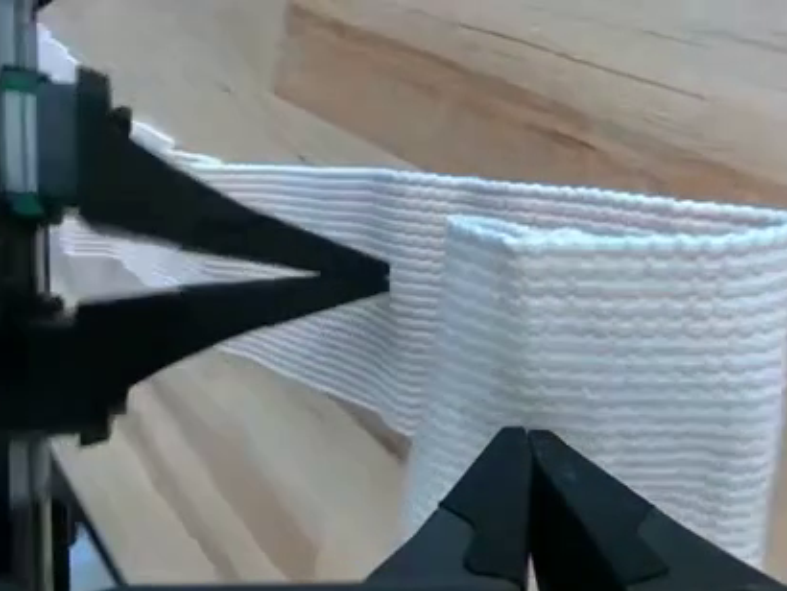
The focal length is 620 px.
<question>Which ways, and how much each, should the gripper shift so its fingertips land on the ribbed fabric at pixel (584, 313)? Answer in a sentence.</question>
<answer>The displacement from the fingertips to the ribbed fabric in the end-effector frame is 11 millimeters right, 22 millimeters up and 14 millimeters forward.</answer>
